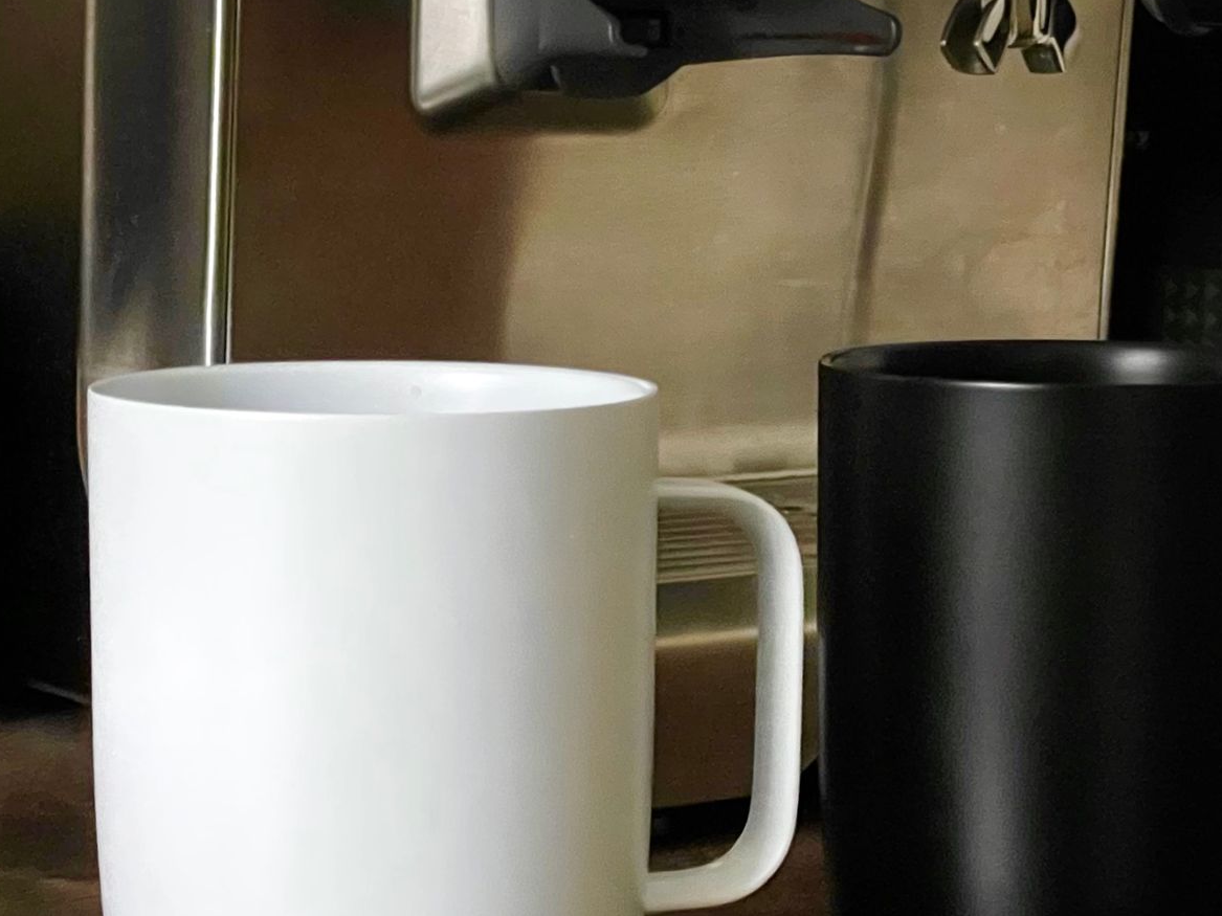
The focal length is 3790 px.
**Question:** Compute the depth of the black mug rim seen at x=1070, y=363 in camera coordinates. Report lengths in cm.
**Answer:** 62.2 cm

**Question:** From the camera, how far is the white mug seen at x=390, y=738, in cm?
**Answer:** 52.8 cm

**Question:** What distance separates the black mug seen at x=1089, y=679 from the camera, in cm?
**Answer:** 57.1 cm

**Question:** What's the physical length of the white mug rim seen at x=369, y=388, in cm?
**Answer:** 8.6 cm

